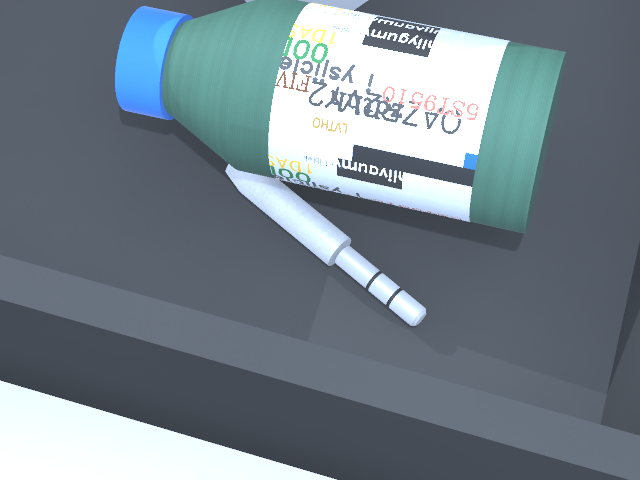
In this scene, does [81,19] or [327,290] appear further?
[81,19]

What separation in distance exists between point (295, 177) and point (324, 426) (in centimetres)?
7.6

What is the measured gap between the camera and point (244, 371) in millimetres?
281

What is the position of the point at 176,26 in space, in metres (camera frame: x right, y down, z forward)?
(-0.039, -0.058, 0.354)

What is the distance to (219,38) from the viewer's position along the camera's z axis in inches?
13.46

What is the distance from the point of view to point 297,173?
1.135 feet

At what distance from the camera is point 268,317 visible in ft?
1.186

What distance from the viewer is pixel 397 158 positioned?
0.331m

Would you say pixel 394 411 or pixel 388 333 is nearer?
pixel 394 411

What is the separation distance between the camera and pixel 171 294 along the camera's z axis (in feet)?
1.195

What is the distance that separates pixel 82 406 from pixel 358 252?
8.8 cm

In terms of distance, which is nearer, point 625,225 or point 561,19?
point 625,225

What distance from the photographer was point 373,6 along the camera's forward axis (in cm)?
40.3

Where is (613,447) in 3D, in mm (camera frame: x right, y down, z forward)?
(62, 44, 274)

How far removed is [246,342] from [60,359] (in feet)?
0.196

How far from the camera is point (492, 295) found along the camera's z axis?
36.5 centimetres

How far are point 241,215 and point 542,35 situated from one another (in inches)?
4.34
